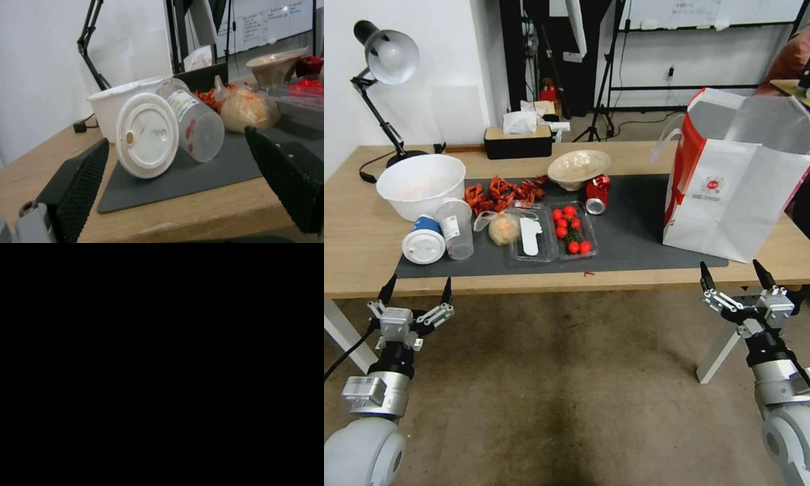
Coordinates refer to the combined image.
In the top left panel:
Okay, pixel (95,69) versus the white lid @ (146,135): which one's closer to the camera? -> The white lid @ (146,135), I think.
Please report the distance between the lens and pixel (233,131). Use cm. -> Somewhere near 29.2 centimeters.
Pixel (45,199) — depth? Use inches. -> The depth is 2.7 inches.
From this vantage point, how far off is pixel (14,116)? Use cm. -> Roughly 80.4 centimeters.
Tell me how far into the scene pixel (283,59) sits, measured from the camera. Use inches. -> The depth is 16.7 inches.
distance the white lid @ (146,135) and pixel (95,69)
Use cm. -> Around 54.7 centimeters.
